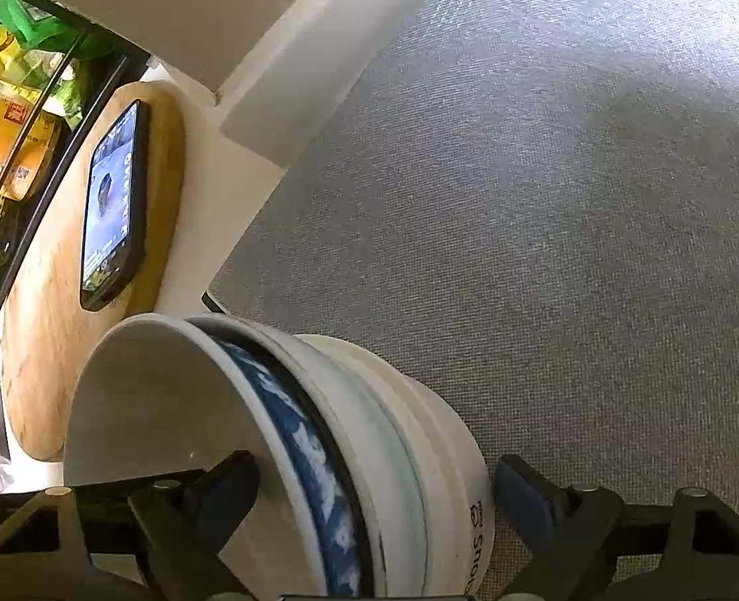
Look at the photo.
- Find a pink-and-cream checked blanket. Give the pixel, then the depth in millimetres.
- This image doesn't seem to have a pink-and-cream checked blanket in it.
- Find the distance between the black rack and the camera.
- approximately 407 millimeters
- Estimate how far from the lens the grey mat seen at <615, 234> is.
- approximately 158 millimeters
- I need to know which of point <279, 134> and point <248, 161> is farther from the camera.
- point <248, 161>
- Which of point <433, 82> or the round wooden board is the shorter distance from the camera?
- point <433, 82>
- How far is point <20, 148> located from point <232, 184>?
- approximately 305 millimeters
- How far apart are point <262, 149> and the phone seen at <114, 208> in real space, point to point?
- approximately 134 millimeters
